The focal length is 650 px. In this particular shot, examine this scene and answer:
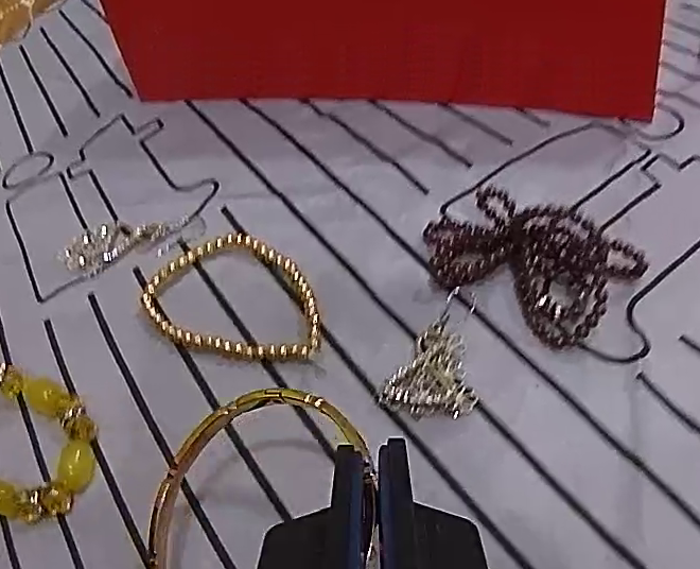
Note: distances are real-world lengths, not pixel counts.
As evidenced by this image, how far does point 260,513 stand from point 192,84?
0.645ft

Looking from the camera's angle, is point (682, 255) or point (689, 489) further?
point (682, 255)

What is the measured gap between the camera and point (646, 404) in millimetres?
155

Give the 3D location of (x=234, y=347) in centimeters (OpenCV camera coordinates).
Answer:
(-3.3, 1.8, 18.8)

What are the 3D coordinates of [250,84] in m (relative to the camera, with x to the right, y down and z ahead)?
(-0.043, -0.086, 0.271)

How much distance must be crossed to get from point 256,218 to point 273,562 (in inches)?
6.05

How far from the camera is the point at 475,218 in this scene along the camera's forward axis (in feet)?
0.68

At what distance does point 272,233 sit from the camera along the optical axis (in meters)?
0.22

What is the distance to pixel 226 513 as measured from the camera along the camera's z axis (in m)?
0.16

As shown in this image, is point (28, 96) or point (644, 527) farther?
point (28, 96)

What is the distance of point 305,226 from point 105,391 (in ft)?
0.28

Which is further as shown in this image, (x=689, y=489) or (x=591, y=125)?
(x=591, y=125)

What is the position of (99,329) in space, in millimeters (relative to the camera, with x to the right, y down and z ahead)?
(-83, 14, 207)

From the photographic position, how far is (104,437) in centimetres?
18.0

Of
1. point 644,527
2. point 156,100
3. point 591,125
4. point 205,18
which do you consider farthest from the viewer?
point 156,100

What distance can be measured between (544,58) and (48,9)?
15.51 inches

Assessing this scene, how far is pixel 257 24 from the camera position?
9.64 inches

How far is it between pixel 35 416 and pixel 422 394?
0.12 metres

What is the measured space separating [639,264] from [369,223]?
86 mm

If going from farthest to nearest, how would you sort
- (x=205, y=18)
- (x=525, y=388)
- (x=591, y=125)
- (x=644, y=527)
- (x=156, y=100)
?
(x=156, y=100), (x=205, y=18), (x=591, y=125), (x=525, y=388), (x=644, y=527)

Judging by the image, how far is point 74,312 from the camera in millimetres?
214

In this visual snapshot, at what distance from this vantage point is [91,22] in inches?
15.20

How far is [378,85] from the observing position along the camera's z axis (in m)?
0.25
